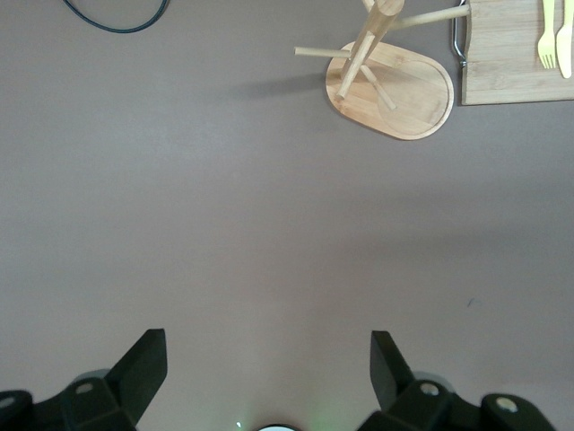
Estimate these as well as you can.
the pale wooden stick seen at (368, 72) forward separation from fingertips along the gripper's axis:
32.9 centimetres
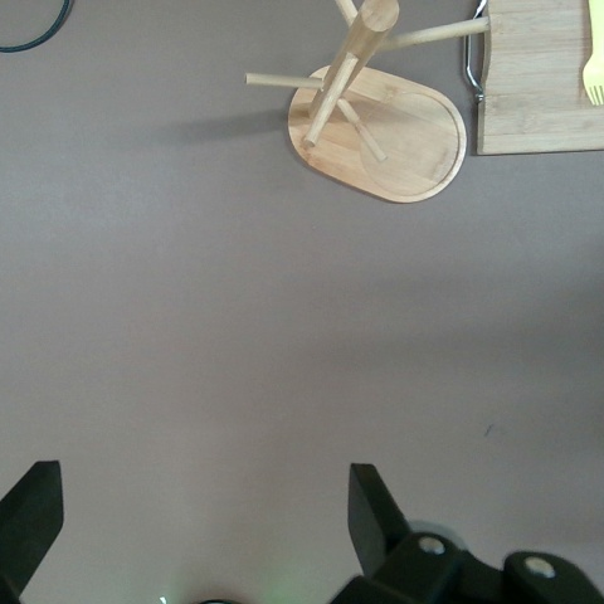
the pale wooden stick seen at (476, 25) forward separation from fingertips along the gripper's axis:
20.3 centimetres
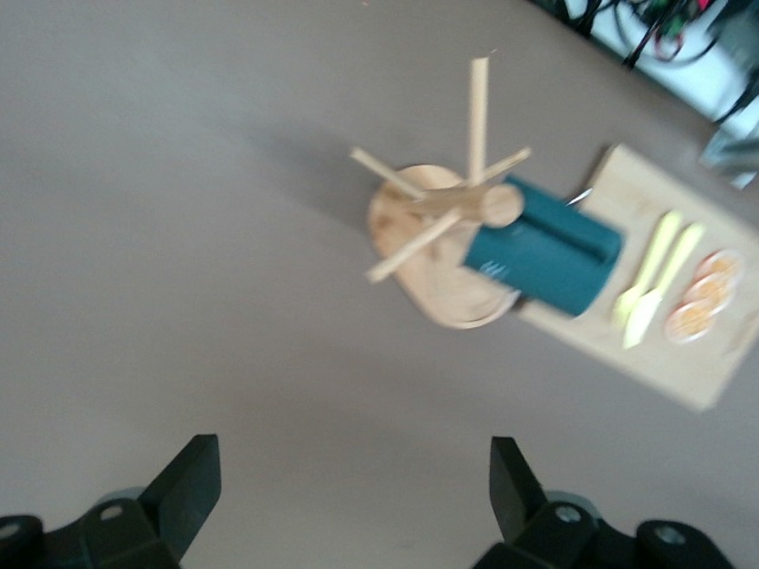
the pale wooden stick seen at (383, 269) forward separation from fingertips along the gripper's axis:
13.6 centimetres
